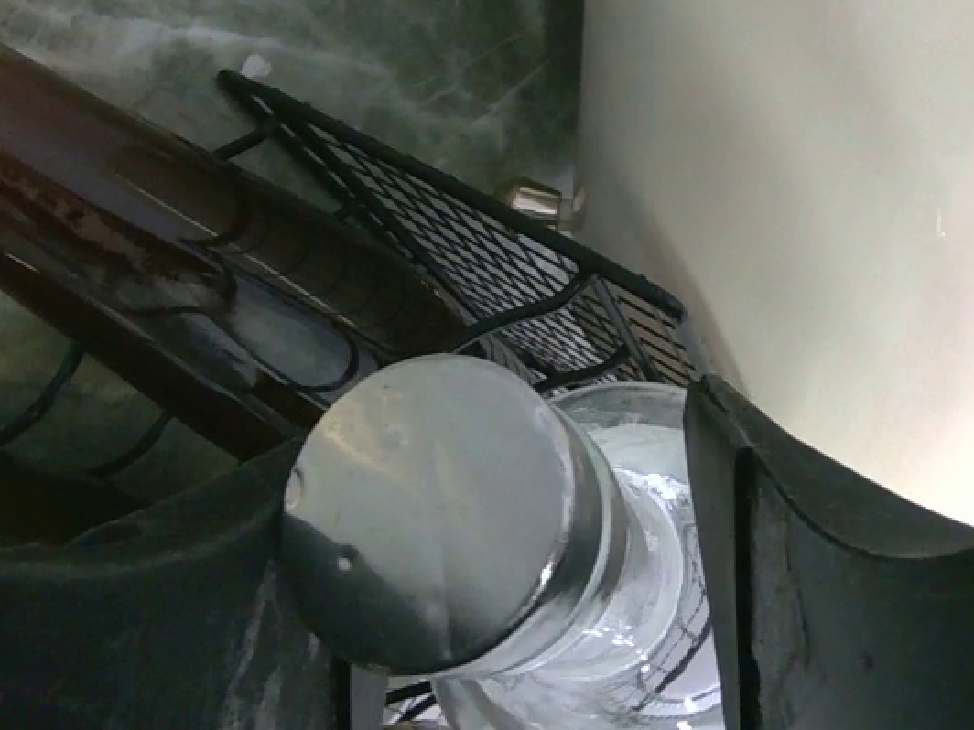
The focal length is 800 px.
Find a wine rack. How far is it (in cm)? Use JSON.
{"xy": [531, 264], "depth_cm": 17.3}
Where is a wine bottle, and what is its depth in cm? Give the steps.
Position in the image: (101, 200)
Opposite edges: (22, 304), (135, 116)
Size in the image = √((135 - 22)² + (304 - 116)²) = 219 px
True size ≈ 4.3 cm
Distance = focal length · true size / size in the image = 800 · 4.3 / 219 = 15.7 cm
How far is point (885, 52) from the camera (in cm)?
16.9
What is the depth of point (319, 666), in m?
0.091
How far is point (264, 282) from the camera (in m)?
0.176
